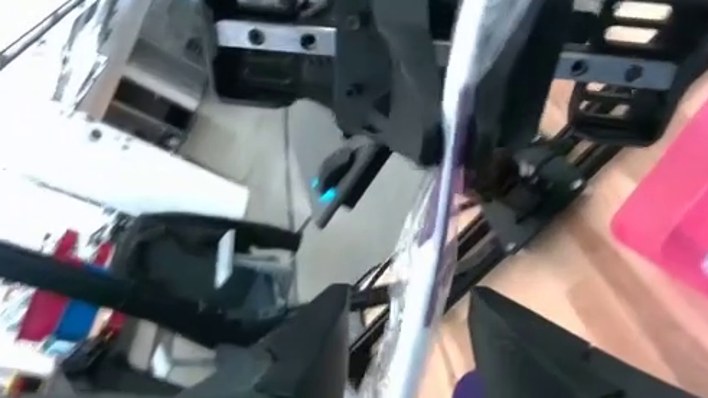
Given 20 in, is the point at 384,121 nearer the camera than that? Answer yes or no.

yes

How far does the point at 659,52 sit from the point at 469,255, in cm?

roughly 49.0 cm

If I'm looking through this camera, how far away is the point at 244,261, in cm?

roughly 200.9 cm

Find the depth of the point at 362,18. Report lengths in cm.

roughly 16.4 cm

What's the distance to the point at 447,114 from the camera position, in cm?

roughly 12.1 cm

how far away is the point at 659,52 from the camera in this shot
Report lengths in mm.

roughly 171 mm

